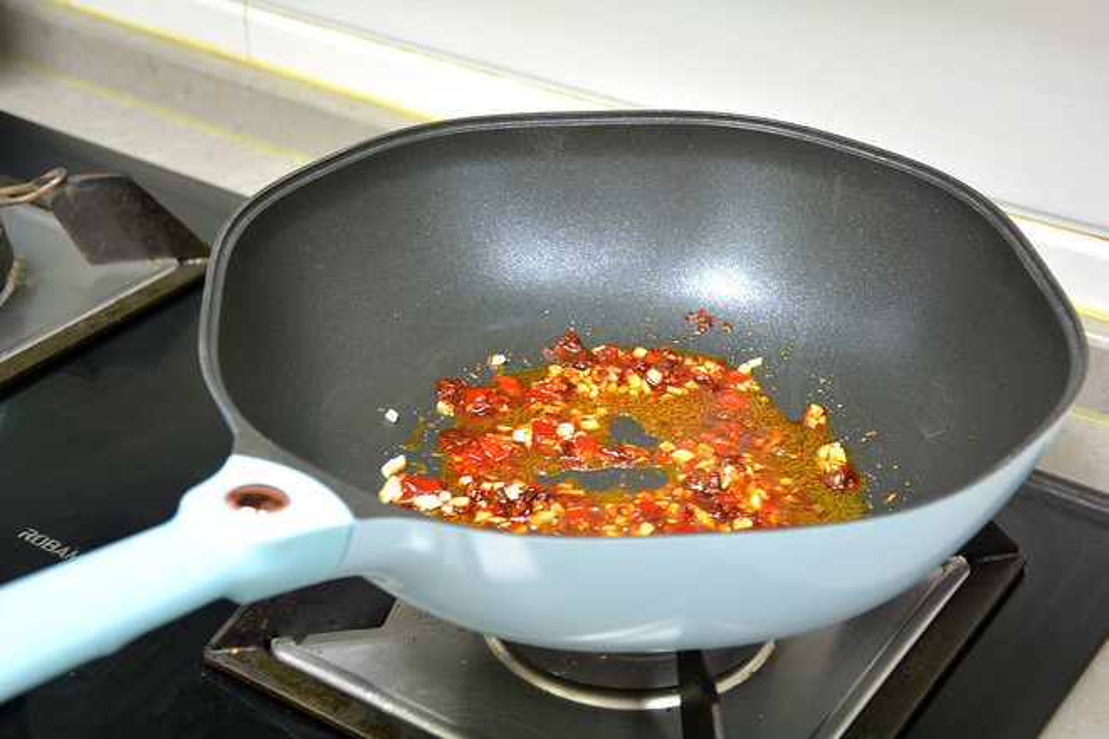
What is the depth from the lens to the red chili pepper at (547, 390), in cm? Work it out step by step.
Edges: (528, 389), (562, 393)
True size parallel to the image plane ≈ 2.6 cm
Apparent size = √((562 − 528)² + (393 − 389)²) = 34 px
Focal length ≈ 1160 px
Depth = focal length × true size ÷ apparent size = 1160 × 2.6 ÷ 34 = 88.7 cm
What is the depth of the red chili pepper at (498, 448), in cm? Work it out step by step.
Edges: (481, 448), (517, 448)
True size parallel to the image plane ≈ 2.6 cm
Apparent size = 517 − 481 = 36 px
Depth = focal length × true size ÷ apparent size = 1160 × 2.6 ÷ 36 = 83.8 cm
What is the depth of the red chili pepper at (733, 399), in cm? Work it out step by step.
Edges: (716, 397), (750, 404)
True size parallel to the image plane ≈ 2.6 cm
Apparent size = √((750 − 716)² + (404 − 397)²) = 35 px
Depth = focal length × true size ÷ apparent size = 1160 × 2.6 ÷ 35 = 86.2 cm
